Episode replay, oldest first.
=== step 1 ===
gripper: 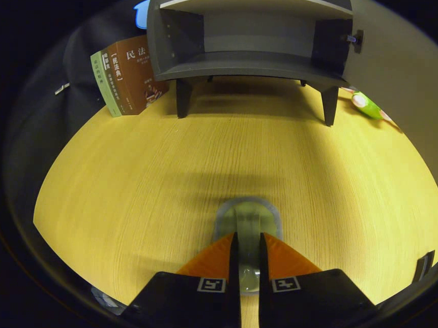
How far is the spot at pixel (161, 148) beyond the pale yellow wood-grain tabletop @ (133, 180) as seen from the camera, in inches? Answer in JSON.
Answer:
{"estimate_in": 1.6}
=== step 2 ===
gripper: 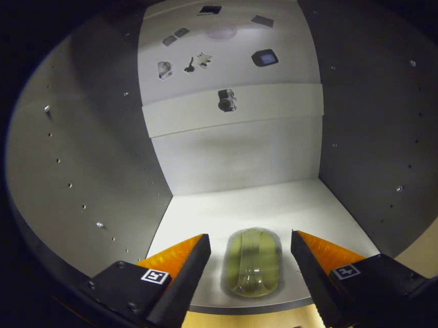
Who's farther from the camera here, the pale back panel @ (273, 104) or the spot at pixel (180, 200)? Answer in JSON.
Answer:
{"estimate": "spot at pixel (180, 200)"}
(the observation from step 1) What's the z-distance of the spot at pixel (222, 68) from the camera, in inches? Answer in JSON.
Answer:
{"estimate_in": 9.2}
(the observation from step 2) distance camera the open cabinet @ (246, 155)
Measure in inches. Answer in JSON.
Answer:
{"estimate_in": 12.4}
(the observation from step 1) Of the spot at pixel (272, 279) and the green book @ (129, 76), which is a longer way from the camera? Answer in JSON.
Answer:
{"estimate": "green book @ (129, 76)"}
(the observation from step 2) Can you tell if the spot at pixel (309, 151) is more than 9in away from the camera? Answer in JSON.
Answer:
{"estimate": true}
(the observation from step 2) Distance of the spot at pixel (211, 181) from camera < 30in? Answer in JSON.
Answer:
{"estimate": true}
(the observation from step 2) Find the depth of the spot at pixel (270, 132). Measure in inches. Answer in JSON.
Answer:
{"estimate_in": 11.3}
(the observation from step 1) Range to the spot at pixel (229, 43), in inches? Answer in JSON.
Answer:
{"estimate_in": 15.0}
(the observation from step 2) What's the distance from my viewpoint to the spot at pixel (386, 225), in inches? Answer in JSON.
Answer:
{"estimate_in": 4.5}
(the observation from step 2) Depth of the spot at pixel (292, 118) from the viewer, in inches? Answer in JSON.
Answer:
{"estimate_in": 10.7}
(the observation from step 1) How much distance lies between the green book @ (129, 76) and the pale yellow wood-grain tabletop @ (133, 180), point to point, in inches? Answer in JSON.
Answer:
{"estimate_in": 12.1}
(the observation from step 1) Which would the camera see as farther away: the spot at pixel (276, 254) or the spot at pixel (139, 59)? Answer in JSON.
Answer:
{"estimate": "spot at pixel (139, 59)"}
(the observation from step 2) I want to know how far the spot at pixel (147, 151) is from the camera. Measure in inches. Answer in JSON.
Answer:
{"estimate_in": 11.8}
